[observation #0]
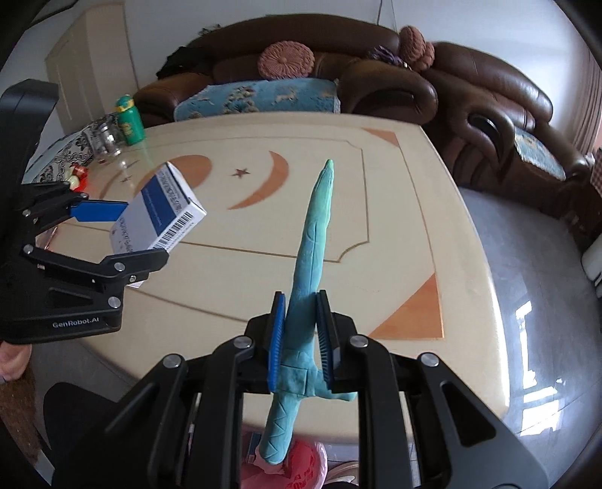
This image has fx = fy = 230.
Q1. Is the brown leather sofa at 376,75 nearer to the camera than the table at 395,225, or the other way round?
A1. the table

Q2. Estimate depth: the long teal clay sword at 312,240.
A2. roughly 13.4 cm

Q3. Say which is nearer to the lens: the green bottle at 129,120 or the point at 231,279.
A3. the point at 231,279

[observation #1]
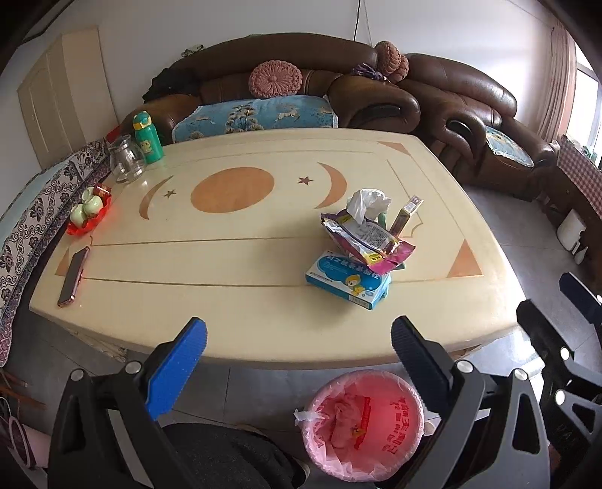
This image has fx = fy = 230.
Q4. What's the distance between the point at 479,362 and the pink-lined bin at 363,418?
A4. roughly 53.7 cm

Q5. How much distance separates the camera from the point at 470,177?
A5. roughly 123.3 cm

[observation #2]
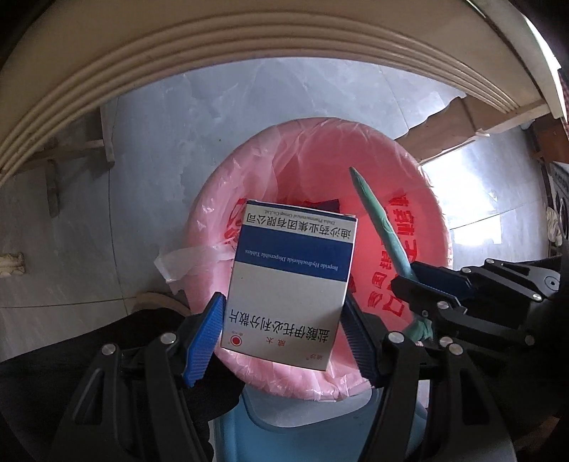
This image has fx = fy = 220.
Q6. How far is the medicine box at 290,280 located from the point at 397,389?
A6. roughly 7.0 cm

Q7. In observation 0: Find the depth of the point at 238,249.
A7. roughly 32.3 cm

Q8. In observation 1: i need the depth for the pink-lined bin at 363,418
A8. roughly 50.4 cm

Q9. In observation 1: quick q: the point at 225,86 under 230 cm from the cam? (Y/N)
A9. Y

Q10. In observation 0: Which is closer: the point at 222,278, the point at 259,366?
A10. the point at 259,366

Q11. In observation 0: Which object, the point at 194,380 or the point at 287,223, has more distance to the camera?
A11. the point at 287,223

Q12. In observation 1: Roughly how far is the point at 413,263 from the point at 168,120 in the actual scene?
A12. roughly 146.9 cm

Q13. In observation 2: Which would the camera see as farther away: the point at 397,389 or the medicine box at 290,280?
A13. the medicine box at 290,280

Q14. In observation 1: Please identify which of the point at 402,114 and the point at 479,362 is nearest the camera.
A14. the point at 479,362

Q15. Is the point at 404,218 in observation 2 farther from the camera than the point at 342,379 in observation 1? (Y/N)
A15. N

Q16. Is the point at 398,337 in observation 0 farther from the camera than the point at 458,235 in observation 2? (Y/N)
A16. N

